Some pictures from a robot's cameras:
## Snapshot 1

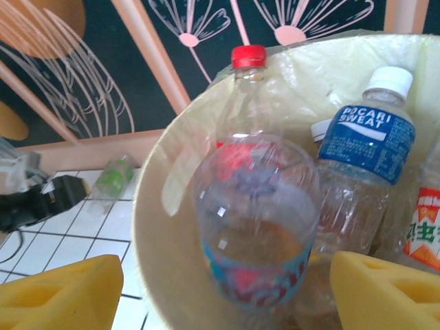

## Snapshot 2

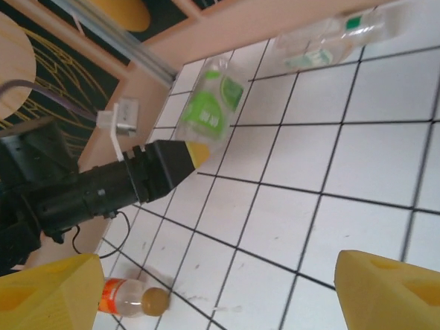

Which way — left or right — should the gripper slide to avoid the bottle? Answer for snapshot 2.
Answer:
right
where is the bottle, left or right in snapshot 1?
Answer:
right
